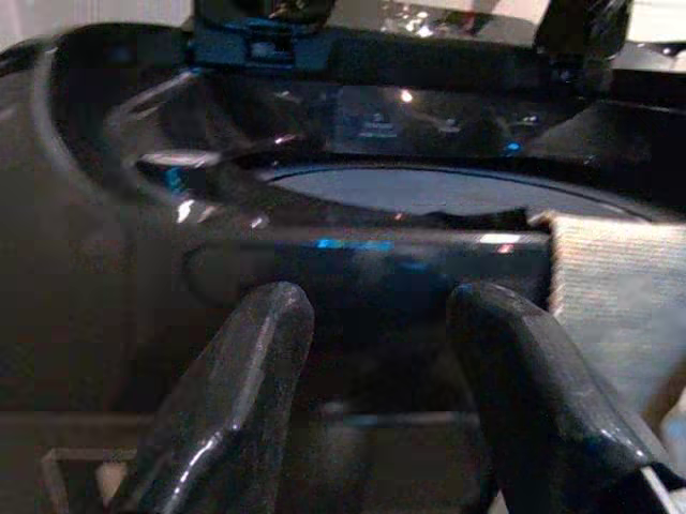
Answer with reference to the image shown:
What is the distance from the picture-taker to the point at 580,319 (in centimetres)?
12.7

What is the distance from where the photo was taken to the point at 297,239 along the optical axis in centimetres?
11.6

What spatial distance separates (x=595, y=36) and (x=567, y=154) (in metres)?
0.146

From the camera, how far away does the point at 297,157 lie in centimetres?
55.9

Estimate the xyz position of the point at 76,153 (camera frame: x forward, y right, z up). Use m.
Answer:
(0.126, -0.081, 0.031)

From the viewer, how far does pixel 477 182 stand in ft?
2.175

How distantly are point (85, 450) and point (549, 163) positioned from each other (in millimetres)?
636

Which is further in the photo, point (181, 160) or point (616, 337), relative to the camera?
point (181, 160)

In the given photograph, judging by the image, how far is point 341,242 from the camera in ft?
0.385

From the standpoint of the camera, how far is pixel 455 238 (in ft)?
0.400

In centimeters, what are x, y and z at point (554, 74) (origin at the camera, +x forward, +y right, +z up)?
(56.0, 26.3, 23.9)

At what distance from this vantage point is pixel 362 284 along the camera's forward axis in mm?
120

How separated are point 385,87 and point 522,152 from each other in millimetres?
226

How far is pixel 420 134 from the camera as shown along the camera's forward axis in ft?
1.926

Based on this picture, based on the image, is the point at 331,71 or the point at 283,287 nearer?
the point at 283,287

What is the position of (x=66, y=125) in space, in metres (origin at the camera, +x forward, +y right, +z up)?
(0.134, -0.090, 0.042)

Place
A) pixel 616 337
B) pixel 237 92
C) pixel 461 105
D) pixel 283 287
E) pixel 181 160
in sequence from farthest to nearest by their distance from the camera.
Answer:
1. pixel 461 105
2. pixel 237 92
3. pixel 181 160
4. pixel 616 337
5. pixel 283 287

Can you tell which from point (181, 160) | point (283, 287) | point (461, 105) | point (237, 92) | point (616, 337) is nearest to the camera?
point (283, 287)

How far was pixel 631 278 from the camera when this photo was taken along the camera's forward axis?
12.8cm

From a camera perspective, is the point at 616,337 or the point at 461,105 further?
the point at 461,105

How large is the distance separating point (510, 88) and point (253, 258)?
562 mm

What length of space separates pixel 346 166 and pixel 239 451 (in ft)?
1.875

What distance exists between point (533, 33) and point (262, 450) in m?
0.635
